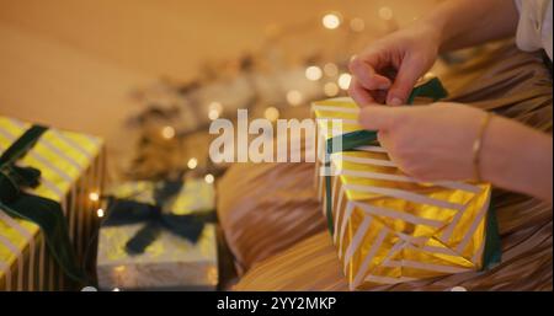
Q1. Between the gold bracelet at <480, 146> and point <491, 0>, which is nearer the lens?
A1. gold bracelet at <480, 146>

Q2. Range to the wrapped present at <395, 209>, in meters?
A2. 0.850

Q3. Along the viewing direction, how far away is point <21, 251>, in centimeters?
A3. 93.5

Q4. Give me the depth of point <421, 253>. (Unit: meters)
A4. 0.875

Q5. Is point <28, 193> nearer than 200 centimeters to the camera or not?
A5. Yes

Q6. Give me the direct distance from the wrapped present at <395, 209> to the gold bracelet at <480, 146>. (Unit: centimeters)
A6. 10.9

